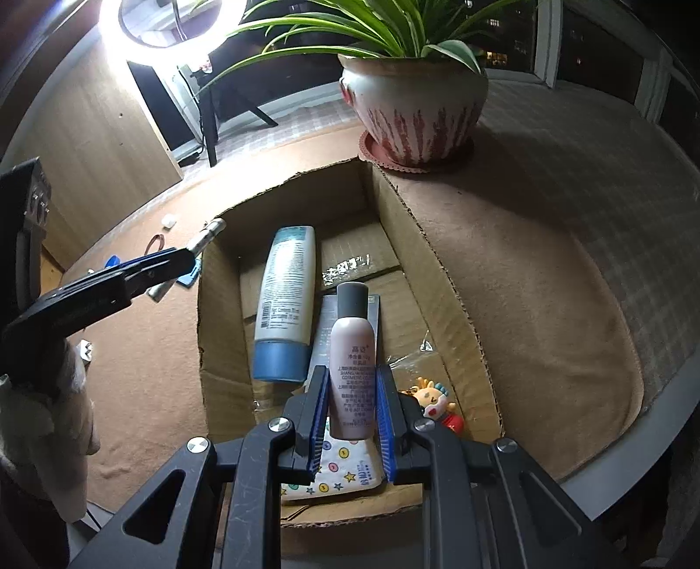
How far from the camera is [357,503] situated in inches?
5.23

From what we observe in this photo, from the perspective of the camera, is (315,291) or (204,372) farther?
(315,291)

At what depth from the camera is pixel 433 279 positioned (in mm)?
174

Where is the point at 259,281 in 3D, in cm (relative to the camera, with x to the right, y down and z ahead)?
(-9.0, -2.2, 25.5)

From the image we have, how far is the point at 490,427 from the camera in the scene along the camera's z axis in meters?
0.127

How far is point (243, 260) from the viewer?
271 millimetres

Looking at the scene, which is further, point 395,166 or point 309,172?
point 395,166

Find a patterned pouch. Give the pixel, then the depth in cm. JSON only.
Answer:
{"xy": [345, 464], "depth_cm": 14.6}

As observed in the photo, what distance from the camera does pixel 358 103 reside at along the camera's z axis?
218 millimetres

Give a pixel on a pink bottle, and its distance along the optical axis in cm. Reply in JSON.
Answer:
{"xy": [352, 372], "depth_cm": 11.1}

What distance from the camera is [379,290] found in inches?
8.94

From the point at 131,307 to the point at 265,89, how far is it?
508 millimetres

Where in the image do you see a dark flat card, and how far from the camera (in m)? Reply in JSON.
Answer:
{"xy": [323, 324], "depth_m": 0.213}

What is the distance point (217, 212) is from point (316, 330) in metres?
0.250

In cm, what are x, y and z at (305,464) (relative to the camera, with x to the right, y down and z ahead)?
(-1.3, 4.6, 6.6)

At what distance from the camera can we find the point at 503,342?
0.191 metres

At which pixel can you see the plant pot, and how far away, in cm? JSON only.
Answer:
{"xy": [414, 109], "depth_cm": 19.5}

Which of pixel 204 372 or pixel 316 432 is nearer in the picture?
pixel 316 432

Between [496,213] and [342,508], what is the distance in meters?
0.293

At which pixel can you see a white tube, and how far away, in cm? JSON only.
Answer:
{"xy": [287, 298], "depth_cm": 20.7}

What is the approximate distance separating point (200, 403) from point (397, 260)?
0.754 feet

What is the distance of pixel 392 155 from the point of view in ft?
0.920
